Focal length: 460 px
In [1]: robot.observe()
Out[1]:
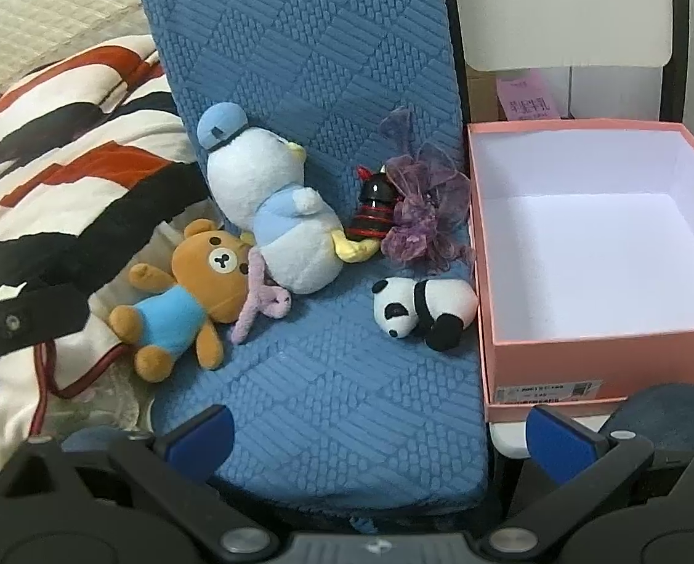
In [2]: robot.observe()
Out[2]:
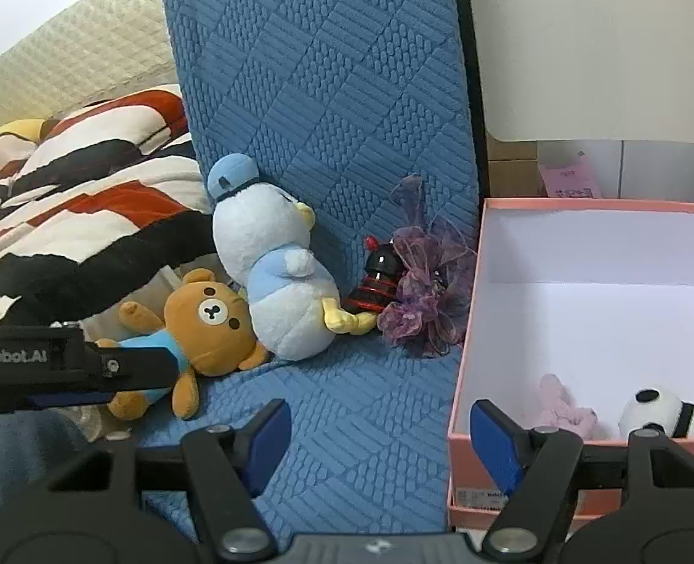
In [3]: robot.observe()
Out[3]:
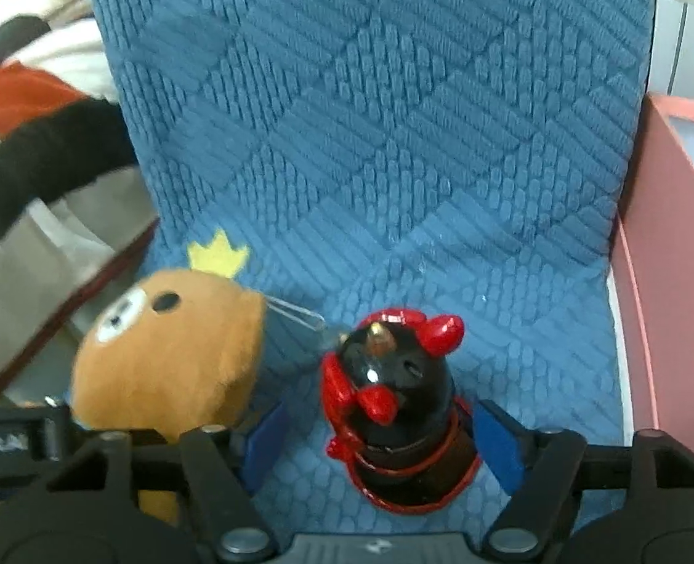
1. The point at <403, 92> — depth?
26.1 cm
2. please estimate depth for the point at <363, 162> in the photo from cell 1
50.2 cm
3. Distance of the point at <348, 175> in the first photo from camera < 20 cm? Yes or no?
No
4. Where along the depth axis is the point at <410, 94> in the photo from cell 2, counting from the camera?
43.7 cm
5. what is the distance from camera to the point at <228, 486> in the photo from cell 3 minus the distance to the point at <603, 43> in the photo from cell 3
-11.9 cm
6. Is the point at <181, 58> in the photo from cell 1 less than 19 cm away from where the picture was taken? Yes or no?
No
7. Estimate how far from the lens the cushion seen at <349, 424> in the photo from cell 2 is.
42.7 cm
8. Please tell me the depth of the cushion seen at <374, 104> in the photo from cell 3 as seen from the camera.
27.3 cm
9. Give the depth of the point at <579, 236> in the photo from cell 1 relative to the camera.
49.8 cm
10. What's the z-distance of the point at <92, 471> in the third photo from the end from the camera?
7.5 cm
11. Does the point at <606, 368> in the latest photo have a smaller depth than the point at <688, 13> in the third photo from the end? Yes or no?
Yes
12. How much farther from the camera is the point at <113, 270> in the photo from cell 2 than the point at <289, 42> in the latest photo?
24.7 cm
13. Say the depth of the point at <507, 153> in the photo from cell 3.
25.9 cm
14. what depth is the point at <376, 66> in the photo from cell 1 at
42.6 cm
